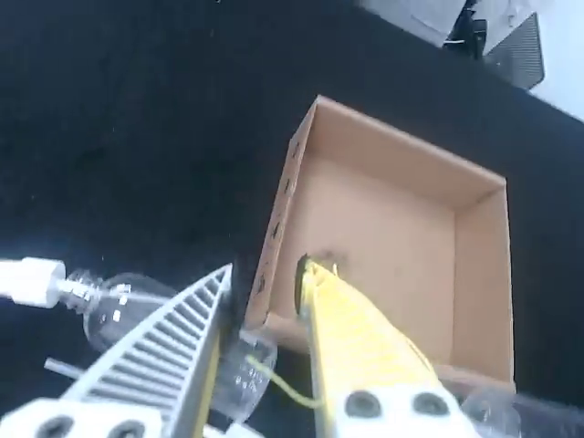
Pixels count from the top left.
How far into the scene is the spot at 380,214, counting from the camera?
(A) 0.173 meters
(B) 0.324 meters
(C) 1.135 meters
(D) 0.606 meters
B
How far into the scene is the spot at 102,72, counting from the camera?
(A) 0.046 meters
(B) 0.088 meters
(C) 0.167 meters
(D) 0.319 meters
D
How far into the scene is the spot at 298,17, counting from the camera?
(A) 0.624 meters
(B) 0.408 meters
B
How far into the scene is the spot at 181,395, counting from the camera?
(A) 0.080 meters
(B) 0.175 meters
A
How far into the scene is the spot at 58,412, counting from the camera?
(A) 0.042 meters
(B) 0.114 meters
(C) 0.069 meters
C
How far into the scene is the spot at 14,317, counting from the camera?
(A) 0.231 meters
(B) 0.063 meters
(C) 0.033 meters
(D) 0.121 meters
A
